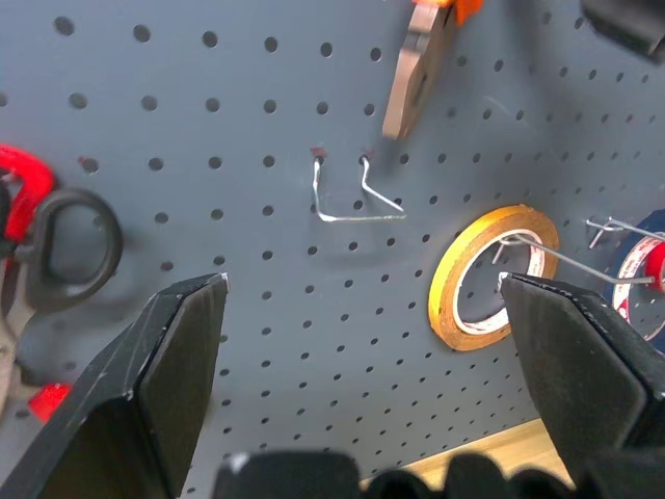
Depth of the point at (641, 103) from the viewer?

26.4 centimeters

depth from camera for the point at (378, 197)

22.1 centimeters

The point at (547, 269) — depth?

29.0 centimeters

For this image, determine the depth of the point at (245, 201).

19.5 centimeters

